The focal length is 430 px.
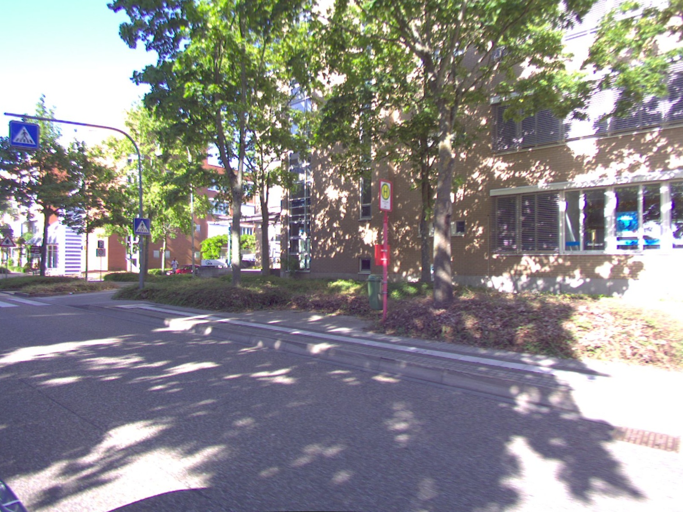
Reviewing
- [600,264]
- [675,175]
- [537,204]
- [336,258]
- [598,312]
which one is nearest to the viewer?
[598,312]

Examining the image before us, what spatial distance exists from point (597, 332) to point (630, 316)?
0.51m

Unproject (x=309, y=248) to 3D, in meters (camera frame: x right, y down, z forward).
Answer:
(-2.03, -0.47, 26.52)

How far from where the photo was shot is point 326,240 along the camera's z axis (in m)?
22.6

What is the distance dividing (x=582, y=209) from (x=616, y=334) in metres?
15.0

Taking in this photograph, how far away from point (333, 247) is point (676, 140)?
1406 centimetres

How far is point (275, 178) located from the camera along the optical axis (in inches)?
882

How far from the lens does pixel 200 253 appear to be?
2318 inches

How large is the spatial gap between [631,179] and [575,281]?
3.79m

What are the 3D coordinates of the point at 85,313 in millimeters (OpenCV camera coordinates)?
(-7290, 1594, 11660)

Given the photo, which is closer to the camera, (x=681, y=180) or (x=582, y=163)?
(x=681, y=180)

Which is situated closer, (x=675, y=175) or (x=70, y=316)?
(x=70, y=316)

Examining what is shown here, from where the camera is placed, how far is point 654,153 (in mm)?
14706

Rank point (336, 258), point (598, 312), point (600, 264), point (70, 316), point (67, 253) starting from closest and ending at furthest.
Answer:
point (598, 312)
point (70, 316)
point (600, 264)
point (336, 258)
point (67, 253)

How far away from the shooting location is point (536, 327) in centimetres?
702

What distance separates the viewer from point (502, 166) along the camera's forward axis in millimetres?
17612

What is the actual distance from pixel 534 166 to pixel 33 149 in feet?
82.2

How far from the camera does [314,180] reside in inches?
915

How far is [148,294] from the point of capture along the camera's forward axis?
14.7m

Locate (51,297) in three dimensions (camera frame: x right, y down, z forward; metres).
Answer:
(-11.63, 1.61, 16.35)

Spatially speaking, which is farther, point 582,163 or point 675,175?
point 582,163

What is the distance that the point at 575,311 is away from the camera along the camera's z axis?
7.01 m

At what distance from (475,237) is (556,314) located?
11.5m
